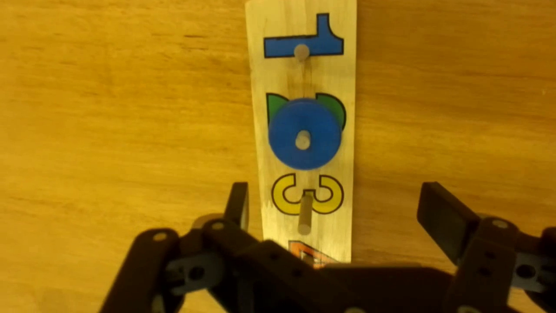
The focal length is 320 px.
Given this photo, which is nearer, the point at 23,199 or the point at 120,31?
the point at 120,31

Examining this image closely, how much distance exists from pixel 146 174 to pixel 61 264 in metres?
0.110

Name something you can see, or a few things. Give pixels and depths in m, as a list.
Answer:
- wooden strip (308,179): 0.190 m

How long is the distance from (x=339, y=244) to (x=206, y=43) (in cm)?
14.4

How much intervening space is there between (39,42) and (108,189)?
0.313 feet

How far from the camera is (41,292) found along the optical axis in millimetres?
252

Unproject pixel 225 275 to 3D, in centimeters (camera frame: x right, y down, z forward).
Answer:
(-1.9, 4.2, 11.5)

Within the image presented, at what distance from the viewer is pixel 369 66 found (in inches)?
6.58

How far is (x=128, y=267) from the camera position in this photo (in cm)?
9.1

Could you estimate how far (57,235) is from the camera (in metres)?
0.230

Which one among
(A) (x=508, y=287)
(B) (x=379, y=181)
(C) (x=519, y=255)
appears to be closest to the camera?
(A) (x=508, y=287)

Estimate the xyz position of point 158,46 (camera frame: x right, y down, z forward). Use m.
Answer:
(-0.067, -0.062, 0.177)

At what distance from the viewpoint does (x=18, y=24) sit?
0.599 ft

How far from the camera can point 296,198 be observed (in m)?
0.196

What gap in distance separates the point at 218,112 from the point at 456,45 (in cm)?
13.0

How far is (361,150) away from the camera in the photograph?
0.600 feet

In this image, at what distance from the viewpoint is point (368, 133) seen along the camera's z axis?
17.9 cm

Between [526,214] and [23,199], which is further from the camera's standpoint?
[23,199]
